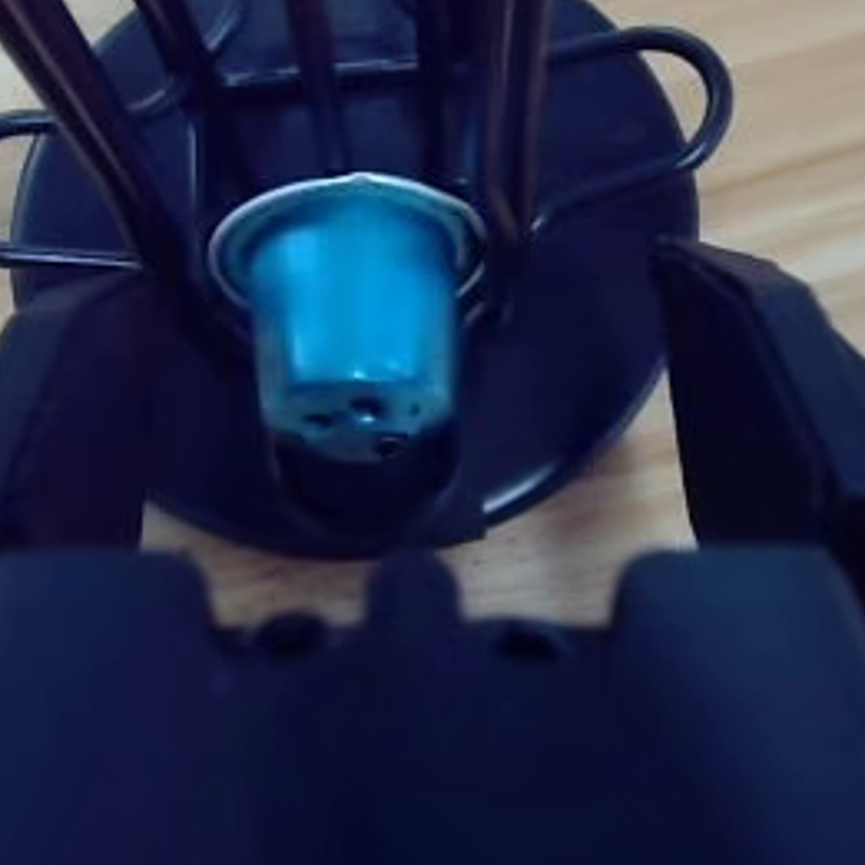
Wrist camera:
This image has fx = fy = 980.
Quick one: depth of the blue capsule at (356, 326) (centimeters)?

Depth: 12 cm.

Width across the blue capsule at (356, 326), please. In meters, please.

0.03 m

